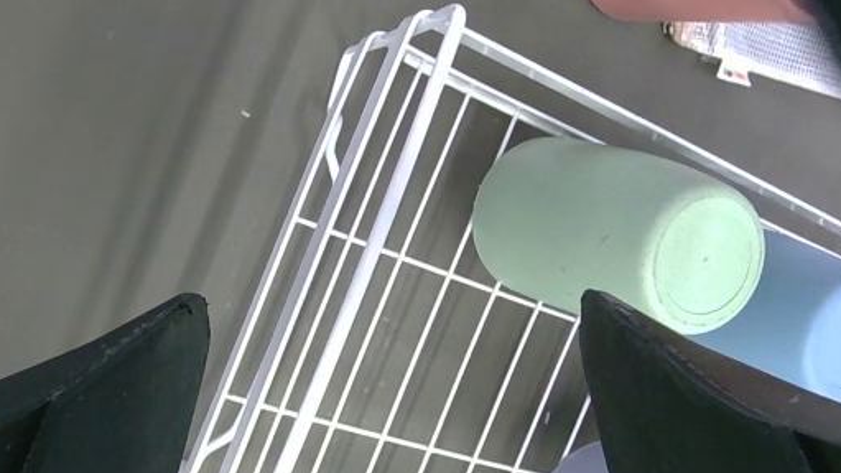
If an outpainting tool extended the scene outward past the green cup @ (573, 216), away from the light blue cup @ (818, 327), which border would grow, right or left?
1. left
2. right

1

If a banner gradually covered the image from the bottom up, which of the green cup @ (573, 216) or the light blue cup @ (818, 327) would be hidden first?
1. the green cup
2. the light blue cup

2

In a pixel editor, which arrow, right or left, would you hold to drag a marker placed on the green cup @ (573, 216) over to the light blue cup @ (818, 327)?
1. right
2. left

1

In a Cartesian frame with y pointing up over the image, would subtracting the y of the green cup @ (573, 216) from the y of the light blue cup @ (818, 327) give a positive or negative number?
1. positive
2. negative

2

